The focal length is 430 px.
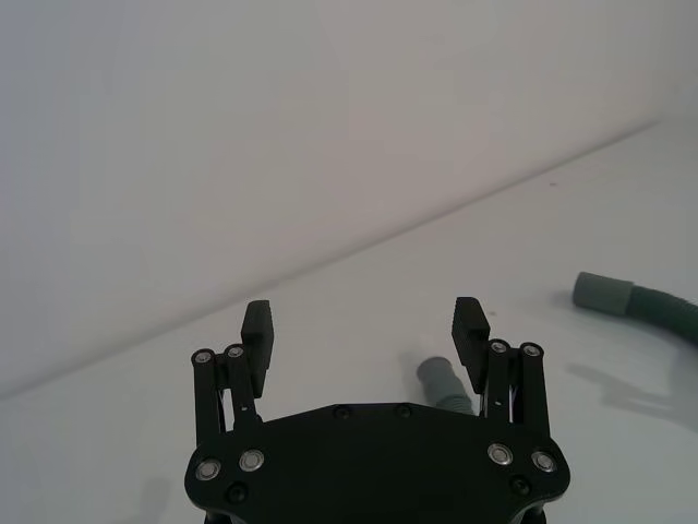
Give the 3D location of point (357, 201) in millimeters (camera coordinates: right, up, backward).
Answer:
(9, 61, -418)

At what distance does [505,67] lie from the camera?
18.31 inches

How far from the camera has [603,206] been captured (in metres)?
0.491

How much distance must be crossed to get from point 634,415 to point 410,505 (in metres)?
0.240

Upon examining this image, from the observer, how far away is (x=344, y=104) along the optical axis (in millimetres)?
358

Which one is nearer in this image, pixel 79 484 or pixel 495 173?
pixel 79 484

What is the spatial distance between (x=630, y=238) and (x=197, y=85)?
42.3cm

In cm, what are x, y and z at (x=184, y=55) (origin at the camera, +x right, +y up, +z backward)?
(-10.3, 13.2, -26.9)

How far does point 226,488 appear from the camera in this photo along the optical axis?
91 millimetres

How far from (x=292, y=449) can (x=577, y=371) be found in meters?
0.256

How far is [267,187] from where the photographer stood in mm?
349

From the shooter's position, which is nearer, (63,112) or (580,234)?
(63,112)

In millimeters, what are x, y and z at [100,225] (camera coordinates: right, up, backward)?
(-164, 26, -282)

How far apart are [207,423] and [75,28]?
23.2cm

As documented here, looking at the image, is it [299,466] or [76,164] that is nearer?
[299,466]

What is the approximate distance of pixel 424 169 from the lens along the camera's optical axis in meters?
0.458

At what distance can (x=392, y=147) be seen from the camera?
1.361 feet

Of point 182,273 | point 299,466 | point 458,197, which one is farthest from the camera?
point 458,197

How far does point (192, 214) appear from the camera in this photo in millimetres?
319

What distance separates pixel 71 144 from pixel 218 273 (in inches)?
5.58

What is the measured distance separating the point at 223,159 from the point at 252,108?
43mm

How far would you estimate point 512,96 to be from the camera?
493 mm

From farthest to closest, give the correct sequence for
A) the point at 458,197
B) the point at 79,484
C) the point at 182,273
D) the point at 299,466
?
the point at 458,197 > the point at 182,273 > the point at 79,484 > the point at 299,466
